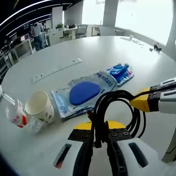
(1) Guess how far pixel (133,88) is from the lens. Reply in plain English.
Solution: It's about 274 mm away.
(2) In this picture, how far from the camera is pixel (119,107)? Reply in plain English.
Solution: Roughly 224 mm from the viewpoint.
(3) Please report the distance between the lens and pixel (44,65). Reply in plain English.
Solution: Depth: 420 mm.
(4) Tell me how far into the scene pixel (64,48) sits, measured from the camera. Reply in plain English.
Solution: The depth is 602 mm.
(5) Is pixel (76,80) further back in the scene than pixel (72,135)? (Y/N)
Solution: Y
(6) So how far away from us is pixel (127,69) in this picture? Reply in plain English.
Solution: The camera is 329 mm from pixel (127,69).
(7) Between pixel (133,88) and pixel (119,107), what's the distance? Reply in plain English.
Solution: Just about 114 mm.
